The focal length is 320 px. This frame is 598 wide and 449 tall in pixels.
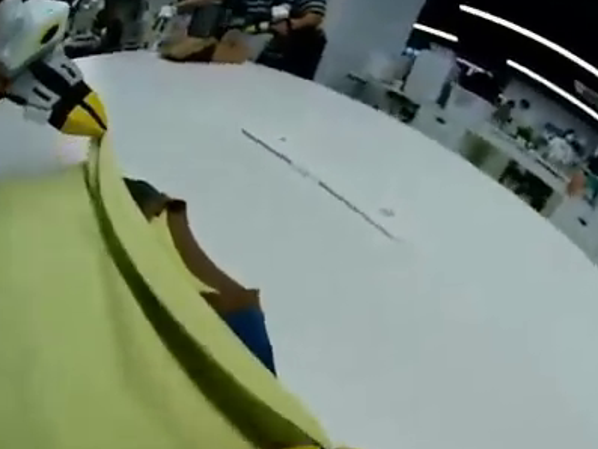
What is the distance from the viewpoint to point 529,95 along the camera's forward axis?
13.500ft

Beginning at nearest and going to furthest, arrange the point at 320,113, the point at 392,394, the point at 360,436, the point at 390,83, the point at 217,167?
the point at 360,436 → the point at 392,394 → the point at 217,167 → the point at 320,113 → the point at 390,83

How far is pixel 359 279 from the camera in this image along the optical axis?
24.8 centimetres

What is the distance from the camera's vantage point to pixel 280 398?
12.1cm

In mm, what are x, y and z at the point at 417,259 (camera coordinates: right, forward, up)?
(115, 294, -32)

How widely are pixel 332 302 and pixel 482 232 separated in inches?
11.81

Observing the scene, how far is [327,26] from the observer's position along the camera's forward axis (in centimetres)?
226.3

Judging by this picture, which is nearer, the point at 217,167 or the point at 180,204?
the point at 180,204

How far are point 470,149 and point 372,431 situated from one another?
2471 millimetres

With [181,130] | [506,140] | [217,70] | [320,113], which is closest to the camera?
[181,130]

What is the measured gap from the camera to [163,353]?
5.46 inches

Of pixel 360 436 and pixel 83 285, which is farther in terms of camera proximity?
pixel 83 285

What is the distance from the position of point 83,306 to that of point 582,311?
0.574 meters

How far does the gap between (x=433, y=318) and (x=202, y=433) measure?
0.631ft

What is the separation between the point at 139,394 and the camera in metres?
0.125

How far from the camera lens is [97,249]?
197 mm

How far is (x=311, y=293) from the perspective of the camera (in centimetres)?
22.3

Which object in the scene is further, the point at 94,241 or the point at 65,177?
the point at 65,177

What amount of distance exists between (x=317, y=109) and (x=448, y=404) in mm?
667

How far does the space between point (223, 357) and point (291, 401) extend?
37mm

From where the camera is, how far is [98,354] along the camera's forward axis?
0.136 m

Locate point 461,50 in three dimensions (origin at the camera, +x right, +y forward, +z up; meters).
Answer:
(2.556, 4.306, 3.100)

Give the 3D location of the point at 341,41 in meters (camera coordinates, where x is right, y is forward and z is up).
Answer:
(0.318, 2.418, 1.604)
